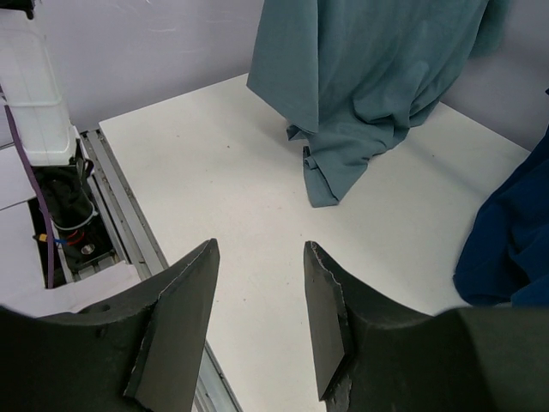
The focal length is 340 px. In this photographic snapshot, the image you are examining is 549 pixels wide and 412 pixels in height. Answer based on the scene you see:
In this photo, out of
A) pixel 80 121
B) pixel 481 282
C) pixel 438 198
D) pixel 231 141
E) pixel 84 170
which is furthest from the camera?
pixel 80 121

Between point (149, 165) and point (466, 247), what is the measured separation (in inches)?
22.70

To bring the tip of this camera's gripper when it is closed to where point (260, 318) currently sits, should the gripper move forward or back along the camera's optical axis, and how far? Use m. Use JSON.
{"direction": "forward", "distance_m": 0.304}

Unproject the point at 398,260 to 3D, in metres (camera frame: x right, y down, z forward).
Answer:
(0.187, 0.074, 0.506)

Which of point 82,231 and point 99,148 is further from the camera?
point 99,148

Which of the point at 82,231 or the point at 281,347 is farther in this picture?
the point at 82,231

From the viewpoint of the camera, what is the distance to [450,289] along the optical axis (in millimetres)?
471

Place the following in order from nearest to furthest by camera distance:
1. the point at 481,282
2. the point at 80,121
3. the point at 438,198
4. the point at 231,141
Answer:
1. the point at 481,282
2. the point at 438,198
3. the point at 231,141
4. the point at 80,121

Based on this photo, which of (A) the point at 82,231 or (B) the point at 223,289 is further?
(A) the point at 82,231

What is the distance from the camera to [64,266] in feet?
1.679

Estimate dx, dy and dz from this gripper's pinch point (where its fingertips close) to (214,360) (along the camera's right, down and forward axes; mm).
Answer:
(-69, 172, 272)

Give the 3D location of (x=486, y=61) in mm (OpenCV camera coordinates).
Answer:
(431, -304, 675)

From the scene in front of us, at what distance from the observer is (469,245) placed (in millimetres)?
484

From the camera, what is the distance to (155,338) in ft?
0.239

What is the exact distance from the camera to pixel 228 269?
505 mm

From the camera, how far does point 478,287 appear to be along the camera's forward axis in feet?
1.445

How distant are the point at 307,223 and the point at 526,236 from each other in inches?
11.70

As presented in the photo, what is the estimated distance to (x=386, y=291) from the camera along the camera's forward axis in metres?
0.473

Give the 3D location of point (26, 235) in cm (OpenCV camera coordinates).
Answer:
(-41.9, 4.1, 56.0)

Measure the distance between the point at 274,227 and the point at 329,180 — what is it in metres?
0.137

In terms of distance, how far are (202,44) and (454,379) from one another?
91.3 centimetres

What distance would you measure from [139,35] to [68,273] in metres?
0.529

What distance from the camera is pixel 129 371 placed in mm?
61

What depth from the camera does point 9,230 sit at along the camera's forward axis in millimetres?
568

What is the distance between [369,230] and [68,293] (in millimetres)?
466

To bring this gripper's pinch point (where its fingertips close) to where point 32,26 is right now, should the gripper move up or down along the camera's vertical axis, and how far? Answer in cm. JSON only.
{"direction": "up", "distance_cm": 20.9}

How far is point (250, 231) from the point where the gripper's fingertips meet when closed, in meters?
0.402
